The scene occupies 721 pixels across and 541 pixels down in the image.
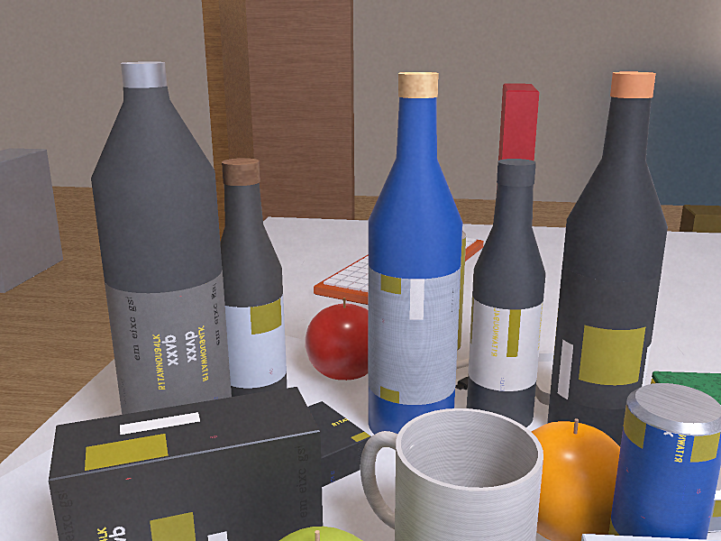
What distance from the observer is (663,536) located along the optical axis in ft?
1.29

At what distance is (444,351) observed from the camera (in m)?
0.57

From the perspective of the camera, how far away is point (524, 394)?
0.60m

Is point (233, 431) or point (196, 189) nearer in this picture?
point (233, 431)

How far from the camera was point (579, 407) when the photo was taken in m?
0.58

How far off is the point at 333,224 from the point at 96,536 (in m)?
0.89

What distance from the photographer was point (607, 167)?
0.53 metres

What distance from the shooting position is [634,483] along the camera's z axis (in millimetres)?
398

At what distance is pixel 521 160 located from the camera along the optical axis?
0.57 metres

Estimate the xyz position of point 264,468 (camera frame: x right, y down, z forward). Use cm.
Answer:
(-5.9, 12.1, 42.9)

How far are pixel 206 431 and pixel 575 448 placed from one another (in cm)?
23.6

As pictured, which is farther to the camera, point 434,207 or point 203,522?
point 434,207

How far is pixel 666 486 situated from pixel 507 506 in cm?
8.9

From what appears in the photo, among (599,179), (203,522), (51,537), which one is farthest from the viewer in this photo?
(599,179)

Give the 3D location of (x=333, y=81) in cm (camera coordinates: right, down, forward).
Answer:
(-9.1, -62.4, 232.0)

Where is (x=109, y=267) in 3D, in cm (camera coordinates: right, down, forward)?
(-18.1, -0.2, 50.8)

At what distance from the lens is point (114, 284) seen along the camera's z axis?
1.670 feet

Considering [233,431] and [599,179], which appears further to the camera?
[599,179]

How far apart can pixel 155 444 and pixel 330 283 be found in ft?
1.70

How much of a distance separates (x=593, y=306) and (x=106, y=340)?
8.299ft

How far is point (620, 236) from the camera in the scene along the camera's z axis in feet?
1.72

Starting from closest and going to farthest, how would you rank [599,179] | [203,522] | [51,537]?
[203,522] → [51,537] → [599,179]

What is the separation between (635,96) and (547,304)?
0.42m
